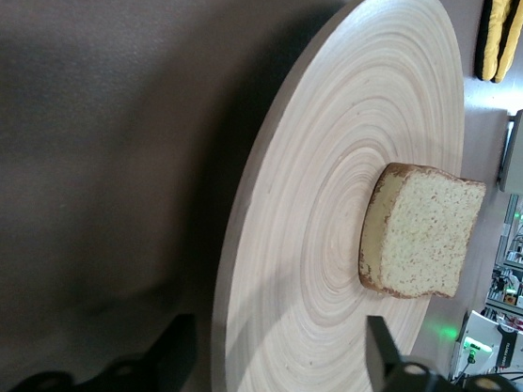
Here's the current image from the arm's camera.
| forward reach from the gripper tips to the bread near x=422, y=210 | 5 in. |
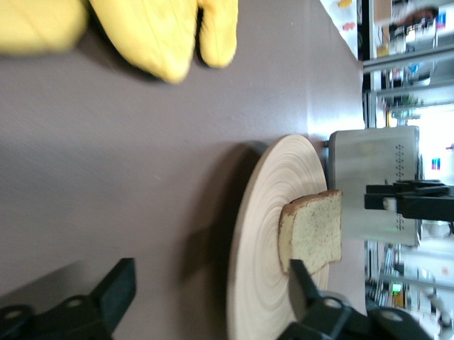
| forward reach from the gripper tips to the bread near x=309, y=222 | 7 in. |
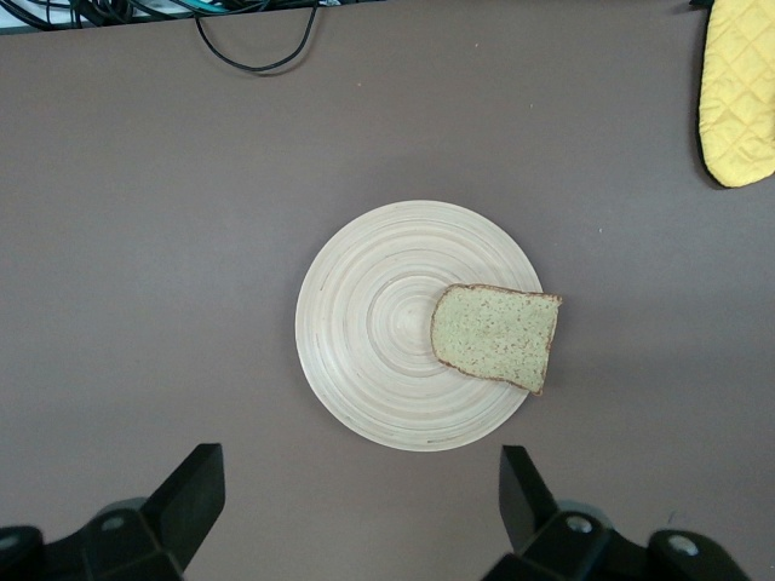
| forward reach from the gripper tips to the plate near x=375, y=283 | 17 in. |
